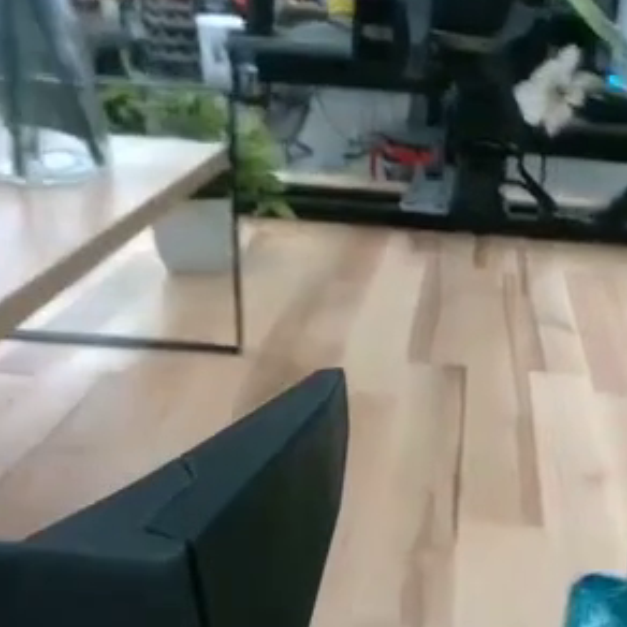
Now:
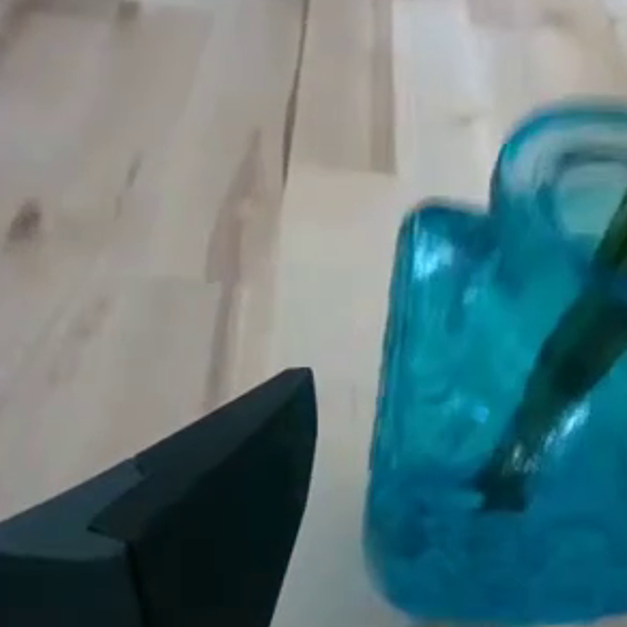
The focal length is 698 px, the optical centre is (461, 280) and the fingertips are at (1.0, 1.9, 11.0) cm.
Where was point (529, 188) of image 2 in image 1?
out of view
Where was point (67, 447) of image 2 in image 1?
out of view
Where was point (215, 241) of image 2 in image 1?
[405, 588]
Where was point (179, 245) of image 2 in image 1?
[375, 592]
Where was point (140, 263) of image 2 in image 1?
[347, 606]
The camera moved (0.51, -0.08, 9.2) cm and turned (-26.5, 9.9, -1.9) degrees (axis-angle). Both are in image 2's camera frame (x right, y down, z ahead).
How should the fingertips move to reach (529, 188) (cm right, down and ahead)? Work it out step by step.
Same point in image 1: out of view, so can't triangulate
Depth by eye ~ 12.1 cm
Right of the camera = (x - centre x) * depth / focal length = (529 - 461) * 12.1 / 698 = 1.2 cm
Down from the camera = (y - centre y) * depth / focal length = (188 - 280) * 12.1 / 698 = -1.6 cm
From the fingertips = (right, down, depth) - fingertips = (1.2, -1.6, 12.1) - (1.0, 1.9, 11.0) = (0.2, -3.5, 1.1) cm
Would the fingertips close on that exact spot? no
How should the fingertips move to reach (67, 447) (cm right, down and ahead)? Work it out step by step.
Same point in image 1: out of view, so can't triangulate
Depth by eye ~ 21.5 cm
Right of the camera ~ -12.3 cm
Down from the camera ~ 5.2 cm
From the fingertips = (right, down, depth) - fingertips = (-12.3, 5.2, 21.5) - (1.0, 1.9, 11.0) = (-13.3, 3.3, 10.5) cm
Would the fingertips close on that exact spot? no
